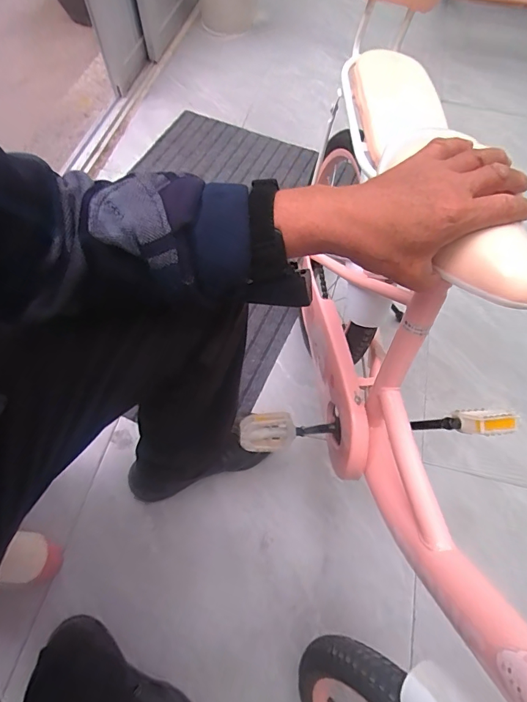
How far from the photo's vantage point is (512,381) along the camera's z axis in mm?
876

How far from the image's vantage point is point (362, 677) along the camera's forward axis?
43.1 cm

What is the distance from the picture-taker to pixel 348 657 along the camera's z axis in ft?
1.496

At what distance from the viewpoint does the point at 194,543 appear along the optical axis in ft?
2.504

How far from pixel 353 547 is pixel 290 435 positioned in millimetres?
258

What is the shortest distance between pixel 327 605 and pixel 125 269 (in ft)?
2.246

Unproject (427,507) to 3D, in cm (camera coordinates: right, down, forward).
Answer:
(17.2, 16.3, 44.5)

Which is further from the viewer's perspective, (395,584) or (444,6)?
(444,6)

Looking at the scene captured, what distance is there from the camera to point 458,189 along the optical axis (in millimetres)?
316

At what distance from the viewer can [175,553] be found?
75.7cm

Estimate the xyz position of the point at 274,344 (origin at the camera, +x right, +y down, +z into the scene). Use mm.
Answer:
(26, -16, 928)

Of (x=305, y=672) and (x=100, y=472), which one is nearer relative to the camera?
(x=305, y=672)

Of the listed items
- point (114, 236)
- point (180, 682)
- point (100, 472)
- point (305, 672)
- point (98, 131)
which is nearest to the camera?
point (114, 236)

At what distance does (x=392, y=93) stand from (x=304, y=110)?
705 mm

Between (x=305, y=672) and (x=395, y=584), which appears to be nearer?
(x=305, y=672)

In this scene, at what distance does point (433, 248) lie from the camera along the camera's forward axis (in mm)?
320

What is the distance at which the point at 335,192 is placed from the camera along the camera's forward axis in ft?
1.040

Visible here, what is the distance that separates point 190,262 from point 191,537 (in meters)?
0.607

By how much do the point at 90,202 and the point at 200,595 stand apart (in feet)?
2.198

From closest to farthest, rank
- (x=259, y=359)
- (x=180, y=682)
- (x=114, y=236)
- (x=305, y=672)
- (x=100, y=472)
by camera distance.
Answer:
(x=114, y=236), (x=305, y=672), (x=180, y=682), (x=100, y=472), (x=259, y=359)

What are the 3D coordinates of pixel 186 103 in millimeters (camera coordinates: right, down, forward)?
(-247, -795, 1299)

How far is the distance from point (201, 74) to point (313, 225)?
1368 millimetres

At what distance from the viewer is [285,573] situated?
739 millimetres
